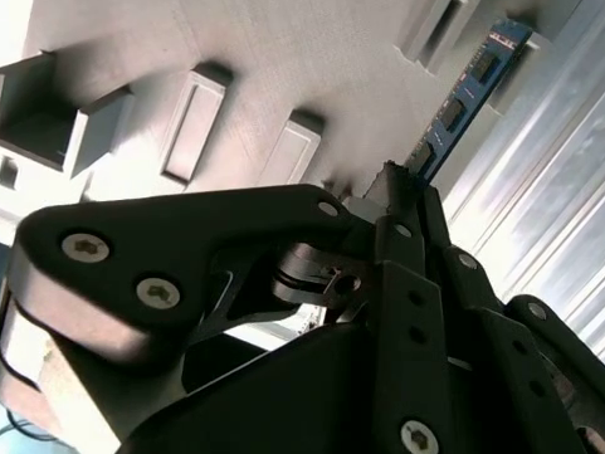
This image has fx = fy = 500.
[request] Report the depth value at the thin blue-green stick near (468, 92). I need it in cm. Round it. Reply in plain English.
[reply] Looking through the camera, the thin blue-green stick near (468, 92) is about 16 centimetres away.
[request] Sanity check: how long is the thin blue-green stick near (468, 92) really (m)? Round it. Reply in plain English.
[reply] The estimated length of the thin blue-green stick near (468, 92) is 0.05 metres.
